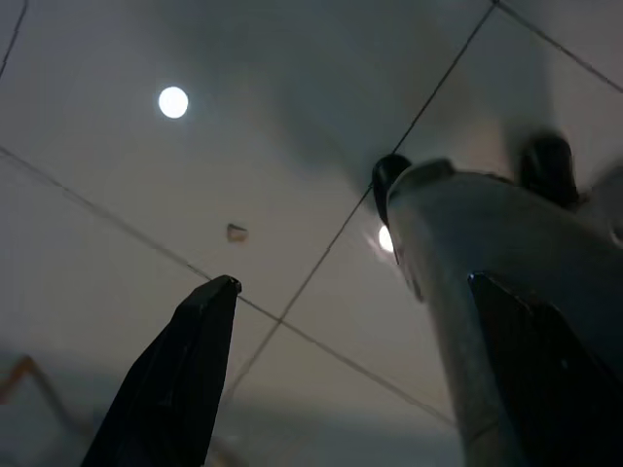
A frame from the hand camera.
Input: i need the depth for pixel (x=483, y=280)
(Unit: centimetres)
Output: approximately 10.7 centimetres
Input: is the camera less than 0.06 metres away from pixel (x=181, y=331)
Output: no
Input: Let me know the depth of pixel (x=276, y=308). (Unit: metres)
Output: approximately 0.708 metres
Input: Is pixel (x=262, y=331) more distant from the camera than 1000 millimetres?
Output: no
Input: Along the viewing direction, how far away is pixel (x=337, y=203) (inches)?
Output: approximately 26.1 inches
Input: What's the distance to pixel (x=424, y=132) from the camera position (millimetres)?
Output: approximately 623 millimetres
